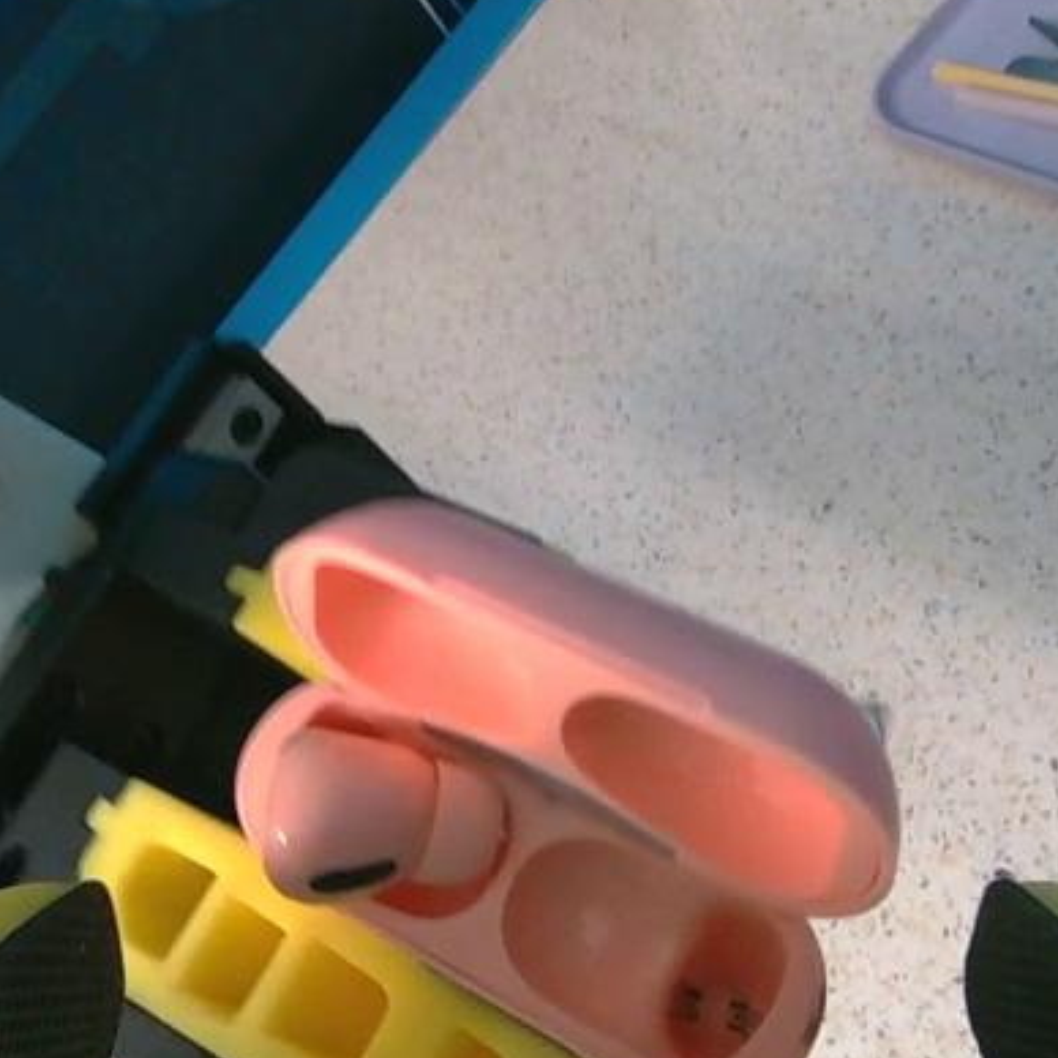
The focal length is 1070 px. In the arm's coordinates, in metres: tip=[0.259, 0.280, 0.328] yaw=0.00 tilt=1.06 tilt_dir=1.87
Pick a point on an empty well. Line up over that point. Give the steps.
Empty well: pixel (617, 923)
Going straight down, the gripper lands at: (567, 942)
Offset right in the picture: about 0.004 m
Offset up in the picture: about 0.002 m
Picture right, in the arm's axes = (cos(yaw), sin(yaw)) = (cos(0.00), sin(0.00)) = (1.000, 0.000)
Picture up, in the arm's axes = (-sin(yaw), cos(yaw)) = (0.000, 1.000)
Move = offset right * picture right + offset up * picture up = 0.004 * (1.000, 0.000) + 0.002 * (0.000, 1.000) = (0.004, 0.002) m
New position = tip + move = (0.259, 0.280) + (0.004, 0.002) = (0.263, 0.282) m
Length of the move = sqrt(0.004^2 + 0.002^2) = 0.004 m
Lined up before moving (within 0.02 m)? 0.004 < 0.02, so yes
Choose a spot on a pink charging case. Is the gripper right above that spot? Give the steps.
Pink charging case: pixel (576, 827)
Going straight down, the gripper lands at: (567, 942)
Offset right in the picture: about 0.002 m
Offset up in the picture: about 0.010 m
Picture right, in the arm's axes = (cos(yaw), sin(yaw)) = (cos(0.00), sin(0.00)) = (1.000, 0.000)
Picture up, in the arm's axes = (-sin(yaw), cos(yaw)) = (0.000, 1.000)
Move = offset right * picture right + offset up * picture up = 0.002 * (1.000, 0.000) + 0.010 * (0.000, 1.000) = (0.002, 0.010) m
New position = tip + move = (0.259, 0.280) + (0.002, 0.010) = (0.261, 0.290) m
Length of the move = sqrt(0.002^2 + 0.010^2) = 0.010 m
Lined up (within 0.02 m)? 0.010 < 0.02, so yes
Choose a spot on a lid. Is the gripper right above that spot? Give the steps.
Lid: pixel (590, 691)
Going straight down, the gripper lands at: (567, 942)
Offset right in the picture: about 0.011 m
Offset up in the picture: about 0.016 m
Picture right, in the arm's axes = (cos(yaw), sin(yaw)) = (cos(0.00), sin(0.00)) = (1.000, 0.000)
Picture up, in the arm's axes = (-sin(yaw), cos(yaw)) = (0.000, 1.000)
Move = offset right * picture right + offset up * picture up = 0.011 * (1.000, 0.000) + 0.016 * (0.000, 1.000) = (0.011, 0.016) m
New position = tip + move = (0.259, 0.280) + (0.011, 0.016) = (0.270, 0.296) m
Length of the move = sqrt(0.011^2 + 0.016^2) = 0.019 m
Lined up (within 0.02 m)? 0.019 < 0.02, so yes
